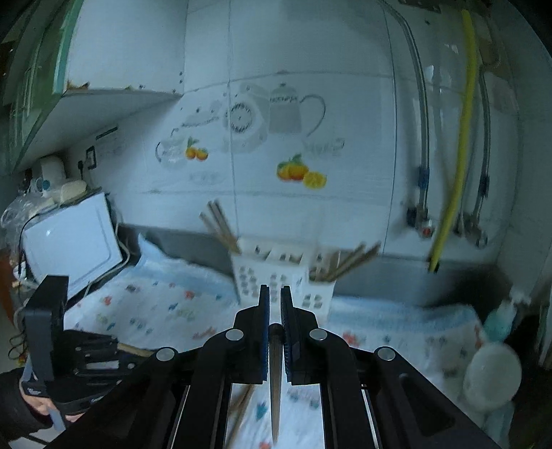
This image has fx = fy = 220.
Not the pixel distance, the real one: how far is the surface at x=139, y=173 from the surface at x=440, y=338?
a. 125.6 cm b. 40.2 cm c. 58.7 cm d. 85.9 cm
d. 85.9 cm
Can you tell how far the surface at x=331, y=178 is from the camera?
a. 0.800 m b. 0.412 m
b. 0.412 m
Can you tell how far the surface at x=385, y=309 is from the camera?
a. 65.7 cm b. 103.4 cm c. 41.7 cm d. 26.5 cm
c. 41.7 cm
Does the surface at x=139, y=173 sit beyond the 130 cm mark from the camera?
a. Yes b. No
b. No
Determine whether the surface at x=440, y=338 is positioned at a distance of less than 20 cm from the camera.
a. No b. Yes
a. No
